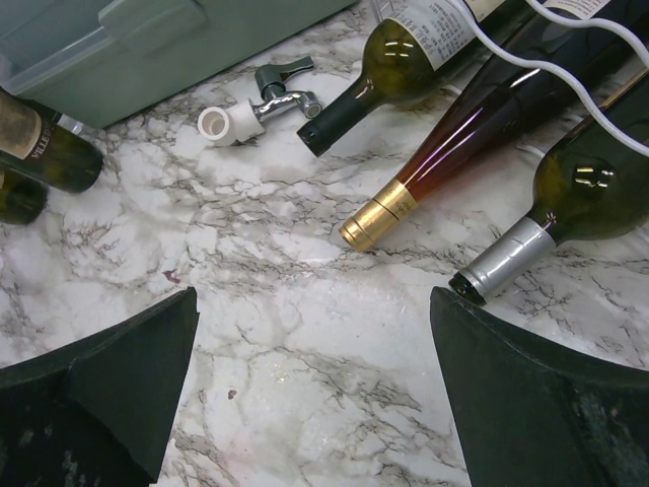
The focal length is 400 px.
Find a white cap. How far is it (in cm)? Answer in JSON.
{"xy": [221, 126], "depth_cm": 40.8}
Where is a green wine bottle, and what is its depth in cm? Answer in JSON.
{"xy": [39, 149], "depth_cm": 45.1}
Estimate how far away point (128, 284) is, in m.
0.450
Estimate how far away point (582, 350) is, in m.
0.275
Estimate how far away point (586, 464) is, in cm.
6.2
